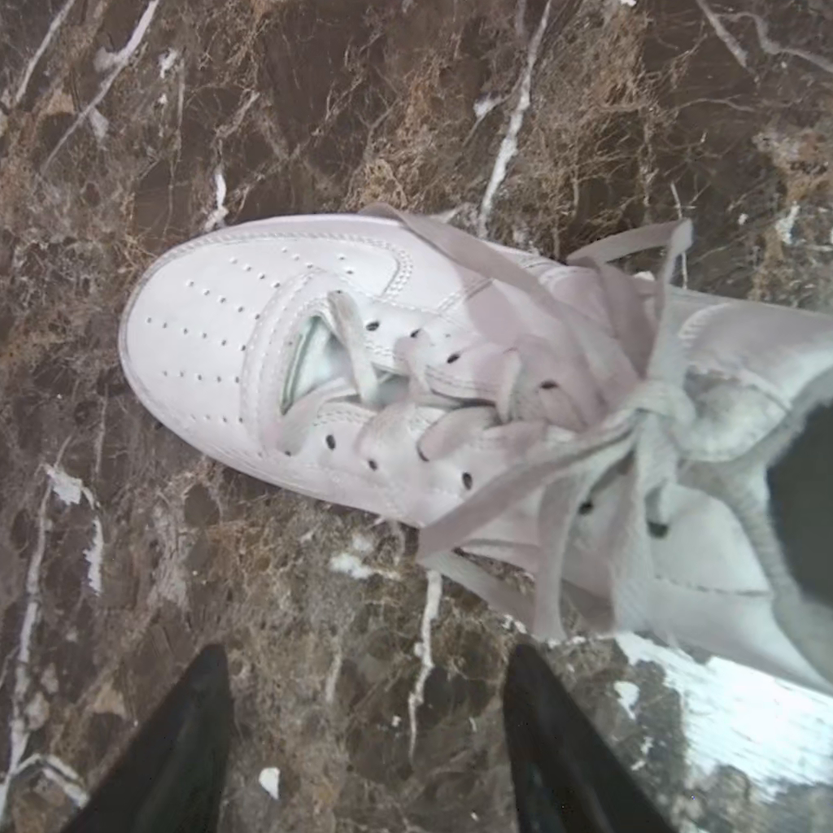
What's the forward offset of the white shoe from the fingertips along the tool axis in mm? Leave out the unit. 20
Before approaching the white shoe, how far must I move horizontally and vertically to be lined up in mm? Leave out the unit. Positive means left and down. [-56, -27]
